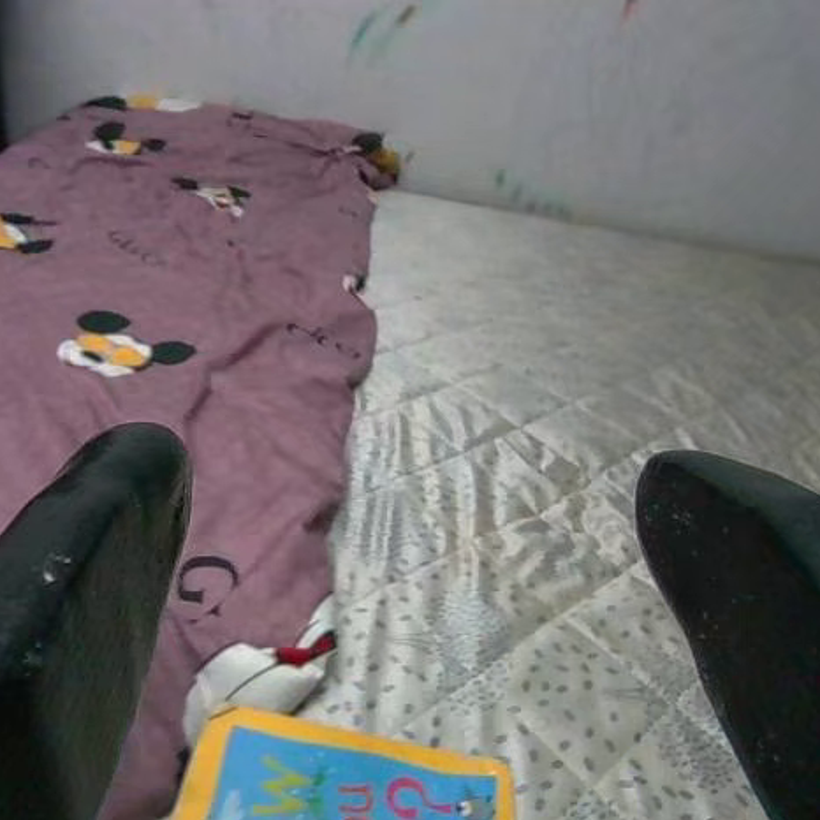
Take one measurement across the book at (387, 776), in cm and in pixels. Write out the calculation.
Real size ≈ 18.9 cm
Edges: (189, 776), (509, 776)
Size in the image = 509 - 189 = 320 px
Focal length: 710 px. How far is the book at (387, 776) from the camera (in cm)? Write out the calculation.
Depth = focal length · real size / size in the image = 710 · 18.9 / 320 = 41.9 cm
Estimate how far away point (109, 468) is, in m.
0.082
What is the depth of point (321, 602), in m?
0.490
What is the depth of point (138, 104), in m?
1.340
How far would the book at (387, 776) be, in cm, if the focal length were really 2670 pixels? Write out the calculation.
Depth = focal length · real size / size in the image = 2670 · 18.9 / 320 = 157.7 cm
